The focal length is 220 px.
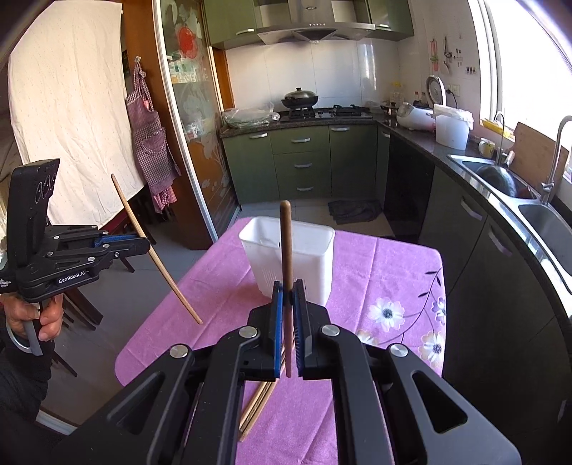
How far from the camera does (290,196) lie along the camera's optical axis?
1973 millimetres

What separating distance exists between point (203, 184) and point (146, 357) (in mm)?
1276

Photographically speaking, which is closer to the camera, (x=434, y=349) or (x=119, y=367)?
(x=434, y=349)

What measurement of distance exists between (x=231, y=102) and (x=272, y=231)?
2058 millimetres

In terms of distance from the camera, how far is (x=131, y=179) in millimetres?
1075

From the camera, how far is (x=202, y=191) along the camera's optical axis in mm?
1406

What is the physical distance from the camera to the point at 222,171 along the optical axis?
5.726 feet

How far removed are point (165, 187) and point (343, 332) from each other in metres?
1.439

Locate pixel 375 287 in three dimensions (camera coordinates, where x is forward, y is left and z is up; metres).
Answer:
(0.412, -0.184, -0.104)

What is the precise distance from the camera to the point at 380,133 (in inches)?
56.89

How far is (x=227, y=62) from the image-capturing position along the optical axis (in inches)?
63.61

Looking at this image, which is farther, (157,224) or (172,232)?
(157,224)

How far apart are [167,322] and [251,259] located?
0.829ft

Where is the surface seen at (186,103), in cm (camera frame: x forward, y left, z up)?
(114.2, 63.9, 86.5)

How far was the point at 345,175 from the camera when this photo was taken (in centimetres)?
178.4

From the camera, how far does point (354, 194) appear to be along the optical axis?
6.227ft

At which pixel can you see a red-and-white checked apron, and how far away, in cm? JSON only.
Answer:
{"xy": [149, 136], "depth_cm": 103.9}

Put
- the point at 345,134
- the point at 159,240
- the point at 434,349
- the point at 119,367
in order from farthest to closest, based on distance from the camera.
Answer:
the point at 159,240 > the point at 345,134 > the point at 119,367 > the point at 434,349
